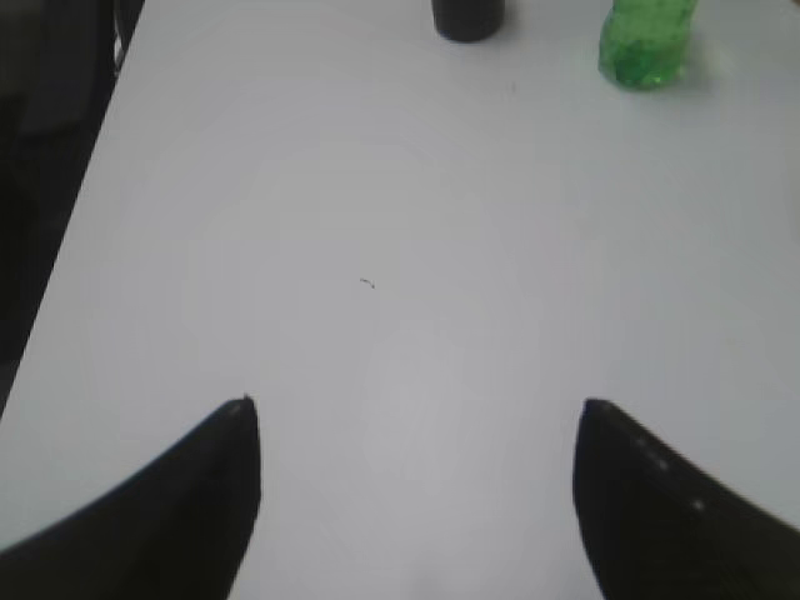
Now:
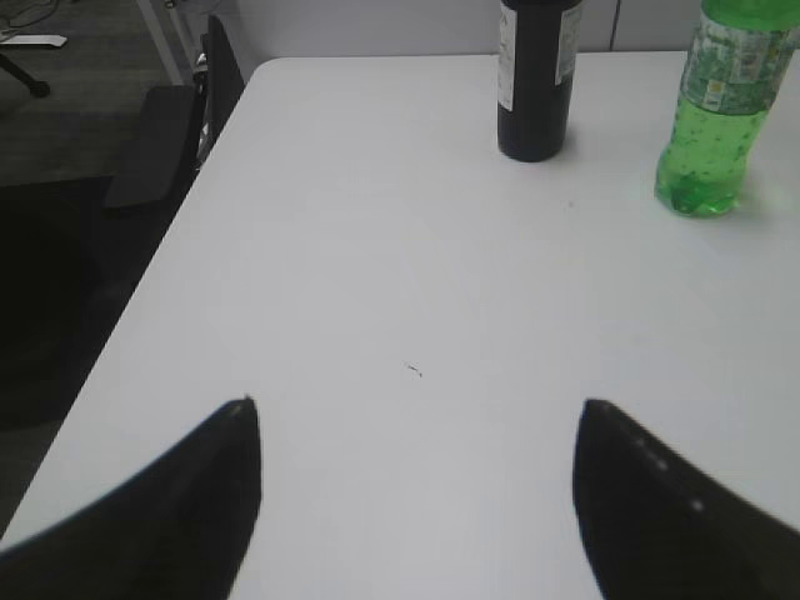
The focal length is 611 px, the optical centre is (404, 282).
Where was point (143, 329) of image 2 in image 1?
[81, 261]
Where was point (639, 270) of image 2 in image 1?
[584, 152]
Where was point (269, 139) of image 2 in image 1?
[187, 38]
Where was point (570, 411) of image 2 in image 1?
[520, 303]
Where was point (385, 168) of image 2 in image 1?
[317, 61]
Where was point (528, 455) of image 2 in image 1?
[481, 349]
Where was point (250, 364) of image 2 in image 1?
[198, 287]
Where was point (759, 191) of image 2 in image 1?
[704, 56]
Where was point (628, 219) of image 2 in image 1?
[573, 97]
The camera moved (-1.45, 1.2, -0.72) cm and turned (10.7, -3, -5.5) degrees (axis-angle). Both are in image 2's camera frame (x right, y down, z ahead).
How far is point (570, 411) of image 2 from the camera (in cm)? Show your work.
In image 1: (520, 303)
Lens distortion: small
Without the rotation = (520, 303) rotated by (-10.7, 3, 5.5) degrees = (549, 433)
Disparity in y = 433 - 411 = 22 px
Pixels from centre = 433 - 282 = 151 px
Depth = (focal length · move down - pixels from centre · move ahead) / disparity = (611 · 1.2 - 151 · (-0.72)) / 22 = (733.2 - (-108.72)) / 22 = 841.92 / 22 = 38.3 cm
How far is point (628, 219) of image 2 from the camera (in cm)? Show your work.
In image 1: (573, 97)
Lens distortion: small
Without the rotation = (573, 97) rotated by (-10.7, 3, 5.5) degrees = (613, 232)
Disparity in x = 613 - 628 = -15 px
Pixels from centre = 613 - 404 = 209 px
Depth = (focal length · move right - pixels from centre · move ahead) / disparity = (611 · (-1.45) - 209 · (-0.72)) / (-15) = (-885.95 - (-150.48)) / (-15) = -735.47 / (-15) = 49.0 cm
